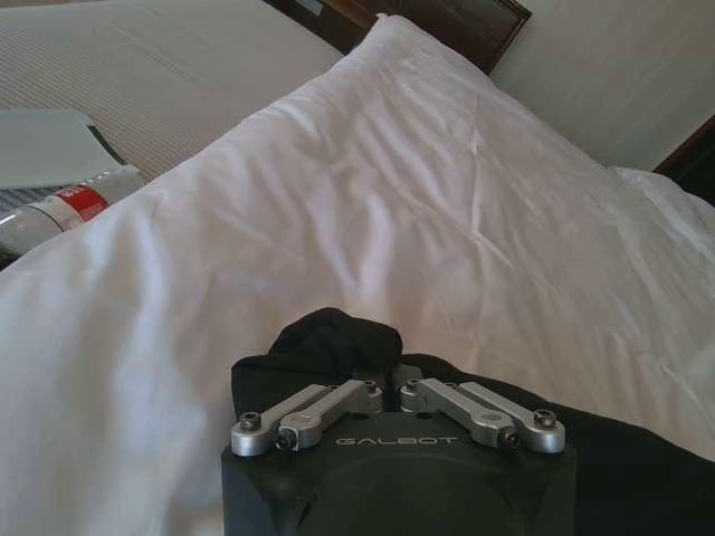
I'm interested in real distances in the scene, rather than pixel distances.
**Question:** Next, the distance between pixel x=509, y=236 and pixel x=158, y=318.
**Answer:** 18.8 inches

**Question:** Depth estimate for pixel x=528, y=318, please.
**Answer:** 17.2 inches

**Question:** please estimate depth for pixel x=509, y=59
**Answer:** 126.7 inches

**Question:** Could you figure out which of pixel x=158, y=318 and pixel x=542, y=111 is farther away?
**Answer:** Pixel x=542, y=111

**Question:** please estimate depth for pixel x=663, y=429
**Answer:** 18.3 inches

**Question:** Could you work out the distance between pixel x=509, y=59 and pixel x=663, y=429?
**Answer:** 131.9 inches

**Question:** Guess how far pixel x=509, y=236 is from the lens.
**Answer:** 23.5 inches

**Question:** Pixel x=597, y=299 is how far from the camera?
**Answer:** 24.8 inches

